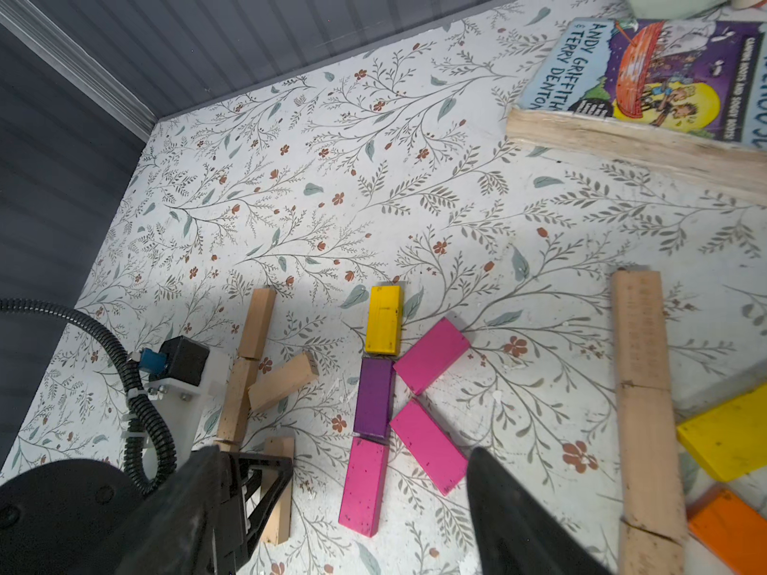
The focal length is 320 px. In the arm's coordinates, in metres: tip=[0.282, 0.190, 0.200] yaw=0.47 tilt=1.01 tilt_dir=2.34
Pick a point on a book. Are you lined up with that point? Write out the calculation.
Book: at (670, 84)
Where the gripper would land if lowered straight down: (448, 463)
Gap right in the image ~ 0.205 m
Gap up in the image ~ 0.243 m
Image right, in the arm's axes = (cos(yaw), sin(yaw)) = (cos(0.47), sin(0.47)) = (0.892, 0.453)
Image up, in the arm's axes = (-sin(yaw), cos(yaw)) = (-0.453, 0.892)
Move = gap right * image right + gap up * image up = 0.205 * (0.892, 0.453) + 0.243 * (-0.453, 0.892) = (0.073, 0.310) m
Target = tip + move = (0.282, 0.190) + (0.073, 0.310) = (0.355, 0.500) m
Length of the move = sqrt(0.073**2 + 0.310**2) = 0.318 m
Lined up (within 0.02 m)? 0.318 >= 0.02, so no
